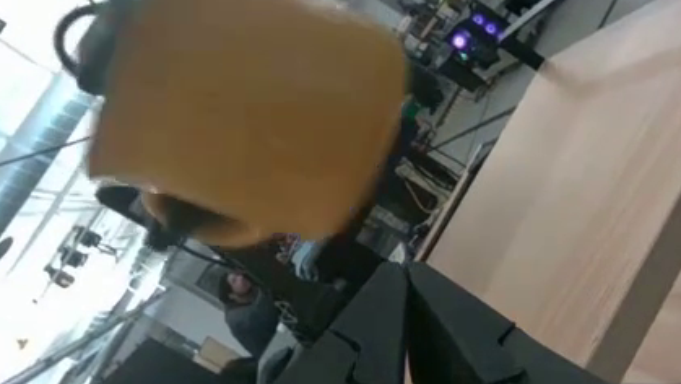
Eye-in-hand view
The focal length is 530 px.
Query: Give the 3D distance separating the point at (46, 228) and the point at (156, 80). [m] Tell me briefly.
Result: Somewhere around 4.63 meters.
Query: How far is the point at (672, 339) to the point at (26, 43), in m? Tell me briefly.
Result: About 4.19 meters apart.
Query: What's the camera depth reading for the point at (481, 358), in m? Tell me briefly.
Result: 0.07 meters, roughly.
Query: What depth would a depth sensor at the camera report for the point at (46, 228), in m? Tell me briefly.
Result: Somewhere near 4.20 meters.
Query: Is the camera more than 0.34 meters away from the point at (156, 80)?
Result: No
Query: Please tell me whether the point at (423, 18) or the point at (672, 339) is farther from the camera. Tell me briefly.
Result: The point at (423, 18) is the more distant one.
Query: Find the depth of the point at (26, 43). [m] Tell me briefly.
Result: The camera is 3.61 meters from the point at (26, 43).
Query: What is the direct line distance between the point at (481, 358) and the point at (171, 295), in m? Tell me briefly.
Result: I'd say 4.78 meters.
